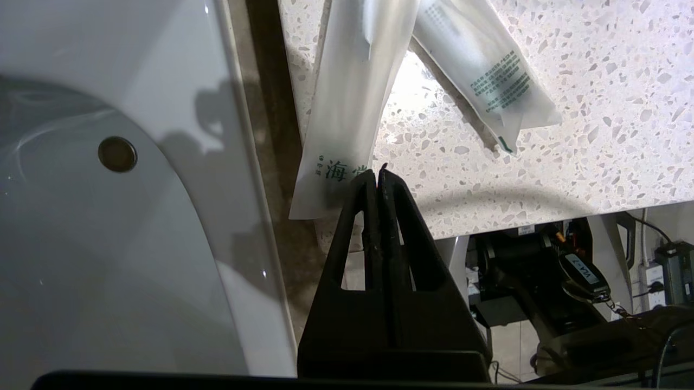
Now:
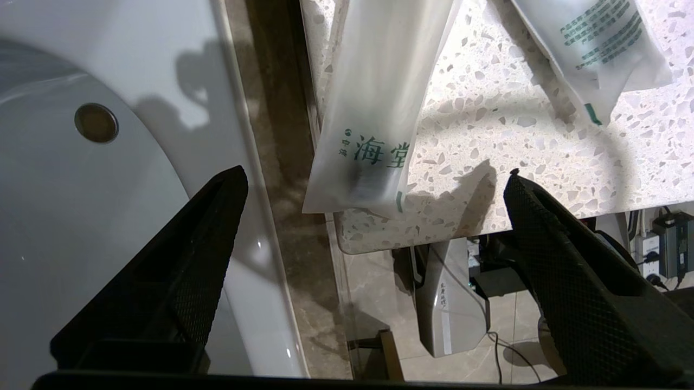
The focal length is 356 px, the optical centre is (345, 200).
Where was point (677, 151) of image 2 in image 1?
[584, 173]
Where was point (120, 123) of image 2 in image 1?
[138, 154]
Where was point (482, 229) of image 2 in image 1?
[434, 235]
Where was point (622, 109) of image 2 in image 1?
[535, 140]
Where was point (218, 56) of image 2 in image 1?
[230, 94]
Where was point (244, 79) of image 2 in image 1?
[252, 116]
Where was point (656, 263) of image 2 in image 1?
[661, 293]
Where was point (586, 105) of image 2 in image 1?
[499, 137]
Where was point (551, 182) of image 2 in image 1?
[486, 197]
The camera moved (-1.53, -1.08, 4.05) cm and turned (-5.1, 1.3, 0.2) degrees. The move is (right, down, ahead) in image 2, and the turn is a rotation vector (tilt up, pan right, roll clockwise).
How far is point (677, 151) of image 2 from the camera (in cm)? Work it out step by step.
Same point in image 1: (584, 173)
Lens distortion: too large to triangulate
Estimated depth ≈ 14.2 cm
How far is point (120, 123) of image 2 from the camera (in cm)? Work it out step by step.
Same point in image 1: (138, 154)
Lens distortion: small
Without the rotation = (138, 154) rotated by (5.1, -1.3, -0.2) degrees = (123, 121)
Shift in x = 123 − 120 = 3 px, too small to triangulate
Estimated depth ≈ 77.0 cm
